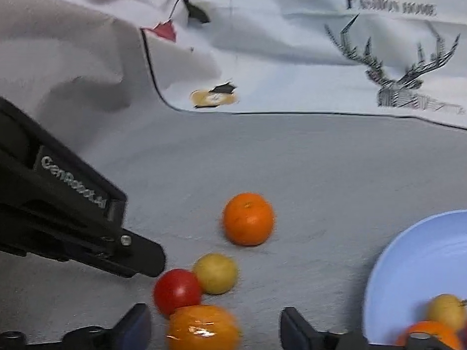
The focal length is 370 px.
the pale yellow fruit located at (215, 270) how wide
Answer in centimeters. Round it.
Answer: About 3 cm.
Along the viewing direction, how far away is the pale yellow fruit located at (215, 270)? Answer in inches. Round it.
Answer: About 9 in.
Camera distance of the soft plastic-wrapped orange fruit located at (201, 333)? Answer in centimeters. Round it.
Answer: About 19 cm.
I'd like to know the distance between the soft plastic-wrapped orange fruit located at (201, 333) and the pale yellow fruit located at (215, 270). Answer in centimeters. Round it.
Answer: About 5 cm.
